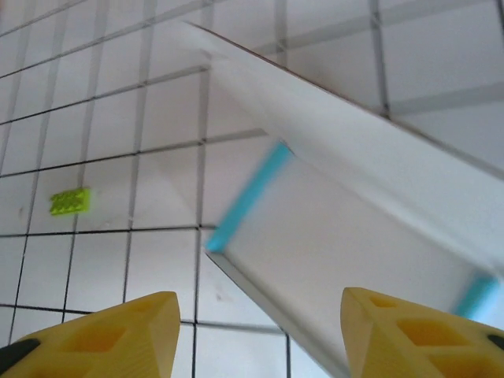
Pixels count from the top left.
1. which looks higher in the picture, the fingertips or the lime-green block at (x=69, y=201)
the lime-green block at (x=69, y=201)
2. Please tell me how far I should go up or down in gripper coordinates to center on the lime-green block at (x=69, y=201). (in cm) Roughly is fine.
down 13 centimetres
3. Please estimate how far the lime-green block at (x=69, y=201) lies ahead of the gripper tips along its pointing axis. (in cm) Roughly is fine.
30 centimetres
